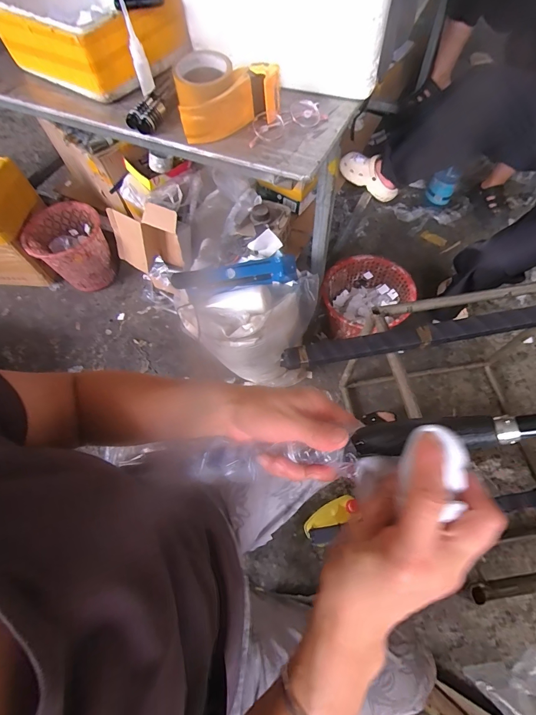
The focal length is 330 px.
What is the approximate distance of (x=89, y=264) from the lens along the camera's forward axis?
1291 millimetres

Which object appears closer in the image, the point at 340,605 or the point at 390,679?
the point at 340,605

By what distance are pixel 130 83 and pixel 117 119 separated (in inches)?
3.71

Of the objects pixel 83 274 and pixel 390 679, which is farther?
pixel 83 274

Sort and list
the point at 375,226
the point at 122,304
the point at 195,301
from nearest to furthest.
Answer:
the point at 195,301 → the point at 122,304 → the point at 375,226

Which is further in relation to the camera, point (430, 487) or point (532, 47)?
point (532, 47)

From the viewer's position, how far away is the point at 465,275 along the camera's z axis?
90.7 centimetres

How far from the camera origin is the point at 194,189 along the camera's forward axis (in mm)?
1231

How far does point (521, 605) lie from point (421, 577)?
107.1 cm

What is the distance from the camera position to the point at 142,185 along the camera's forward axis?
1.166 meters

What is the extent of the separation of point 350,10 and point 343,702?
0.762 m

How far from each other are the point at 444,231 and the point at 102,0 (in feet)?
4.469

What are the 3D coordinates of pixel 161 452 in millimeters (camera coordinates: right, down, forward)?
(-124, 110, 387)

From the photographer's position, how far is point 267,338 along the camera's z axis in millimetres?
871

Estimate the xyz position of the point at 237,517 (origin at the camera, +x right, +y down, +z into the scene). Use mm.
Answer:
(-46, 243, 509)

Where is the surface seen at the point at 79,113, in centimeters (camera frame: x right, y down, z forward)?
(-33.1, -42.8, 58.9)

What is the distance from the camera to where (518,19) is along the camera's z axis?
3.949ft

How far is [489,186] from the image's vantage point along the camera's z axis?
140.2 cm

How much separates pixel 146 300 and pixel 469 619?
1.473m

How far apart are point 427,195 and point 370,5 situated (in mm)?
1147

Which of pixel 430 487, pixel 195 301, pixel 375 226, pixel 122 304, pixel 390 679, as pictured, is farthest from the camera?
pixel 375 226

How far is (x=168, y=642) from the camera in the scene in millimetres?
232

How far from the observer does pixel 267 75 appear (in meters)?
0.493
